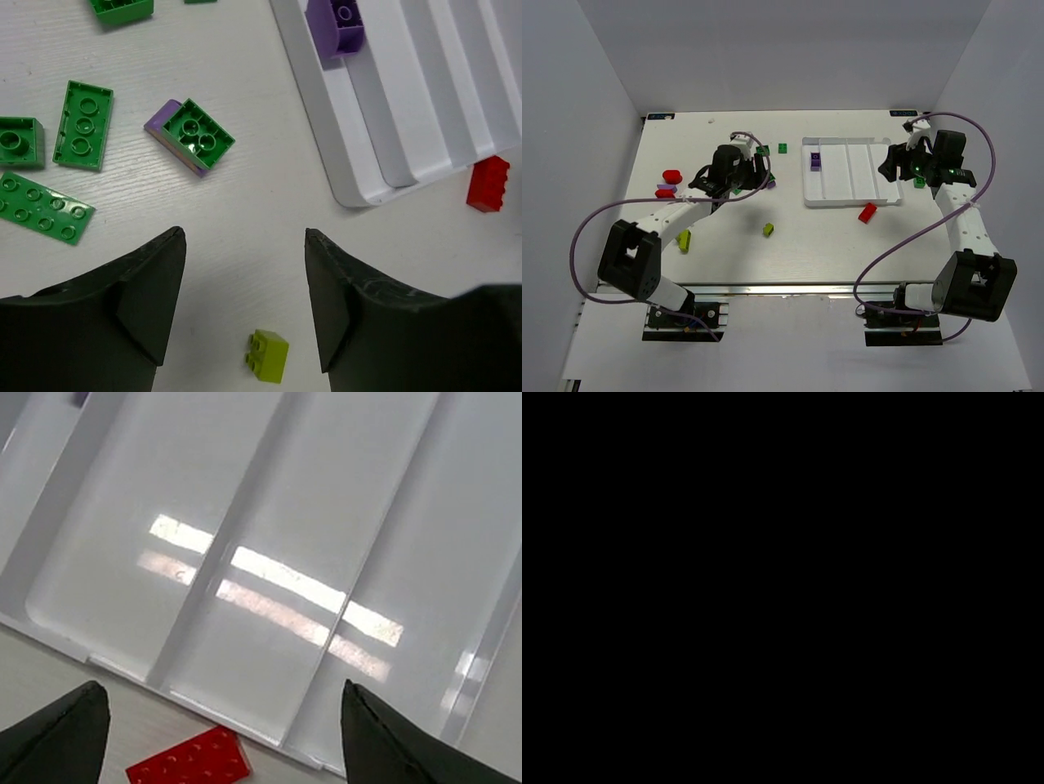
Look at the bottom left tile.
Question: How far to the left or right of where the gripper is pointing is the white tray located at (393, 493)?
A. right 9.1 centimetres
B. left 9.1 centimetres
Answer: A

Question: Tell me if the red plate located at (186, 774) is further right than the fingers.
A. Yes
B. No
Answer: B

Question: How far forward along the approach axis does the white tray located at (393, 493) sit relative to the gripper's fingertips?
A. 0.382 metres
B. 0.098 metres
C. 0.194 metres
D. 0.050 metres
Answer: C

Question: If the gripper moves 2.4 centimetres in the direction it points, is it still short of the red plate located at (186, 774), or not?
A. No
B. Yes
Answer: B

